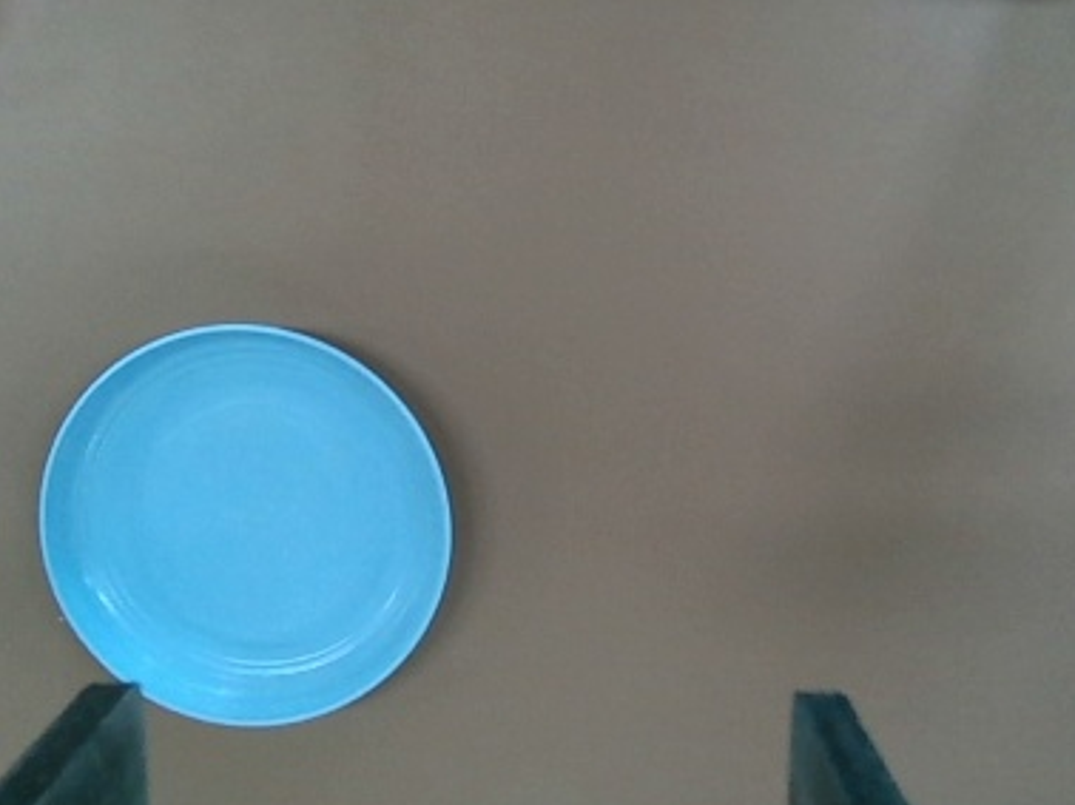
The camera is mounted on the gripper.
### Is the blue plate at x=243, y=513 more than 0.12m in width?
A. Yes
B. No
A. Yes

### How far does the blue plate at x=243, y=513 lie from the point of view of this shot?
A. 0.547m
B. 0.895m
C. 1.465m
A. 0.547m

